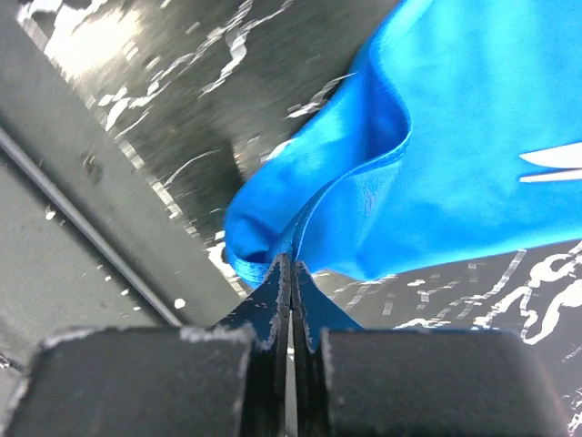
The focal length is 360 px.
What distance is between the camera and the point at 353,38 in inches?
6.94

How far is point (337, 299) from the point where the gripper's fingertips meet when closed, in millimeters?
76

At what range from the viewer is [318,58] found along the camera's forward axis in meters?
0.174

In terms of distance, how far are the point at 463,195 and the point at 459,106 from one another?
5.2cm

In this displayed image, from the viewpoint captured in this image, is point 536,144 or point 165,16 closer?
point 165,16

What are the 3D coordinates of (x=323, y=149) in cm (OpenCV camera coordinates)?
(1.5, -3.7, 18.3)

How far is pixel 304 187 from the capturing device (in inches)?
7.24

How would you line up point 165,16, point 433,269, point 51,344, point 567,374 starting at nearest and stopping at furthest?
1. point 51,344
2. point 165,16
3. point 433,269
4. point 567,374

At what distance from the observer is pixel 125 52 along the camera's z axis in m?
0.151

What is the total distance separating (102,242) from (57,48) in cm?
8.5

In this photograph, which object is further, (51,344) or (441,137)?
(441,137)

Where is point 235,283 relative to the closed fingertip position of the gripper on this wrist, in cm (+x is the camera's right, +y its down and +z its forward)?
(-3.0, 1.4, 4.5)

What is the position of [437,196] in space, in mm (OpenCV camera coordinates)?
(85, -16, 211)

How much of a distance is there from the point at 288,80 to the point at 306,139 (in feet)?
0.097

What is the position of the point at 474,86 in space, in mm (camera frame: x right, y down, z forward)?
(101, -76, 199)

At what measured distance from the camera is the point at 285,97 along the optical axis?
17.5 cm

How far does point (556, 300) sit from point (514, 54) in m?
0.188

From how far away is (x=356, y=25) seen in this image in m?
0.175

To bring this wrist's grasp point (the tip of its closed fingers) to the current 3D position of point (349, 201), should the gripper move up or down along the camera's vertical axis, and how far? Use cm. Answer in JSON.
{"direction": "up", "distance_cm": 3.0}

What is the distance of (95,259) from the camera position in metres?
0.169

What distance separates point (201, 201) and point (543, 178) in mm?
215

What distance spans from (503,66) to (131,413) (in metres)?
0.241

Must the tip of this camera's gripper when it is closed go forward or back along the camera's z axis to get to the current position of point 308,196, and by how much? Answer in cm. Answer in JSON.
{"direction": "forward", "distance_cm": 3.6}

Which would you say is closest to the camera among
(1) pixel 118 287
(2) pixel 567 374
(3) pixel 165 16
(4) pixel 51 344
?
(4) pixel 51 344

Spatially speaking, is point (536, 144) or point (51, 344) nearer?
point (51, 344)

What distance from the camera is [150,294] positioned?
186mm

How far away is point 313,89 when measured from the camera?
177 mm
